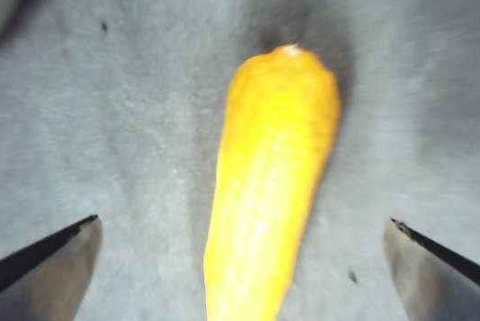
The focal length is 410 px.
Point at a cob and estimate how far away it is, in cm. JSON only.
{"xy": [267, 194], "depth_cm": 15.9}
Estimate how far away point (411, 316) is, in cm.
11.7
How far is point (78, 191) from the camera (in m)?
0.236
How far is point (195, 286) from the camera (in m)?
0.222
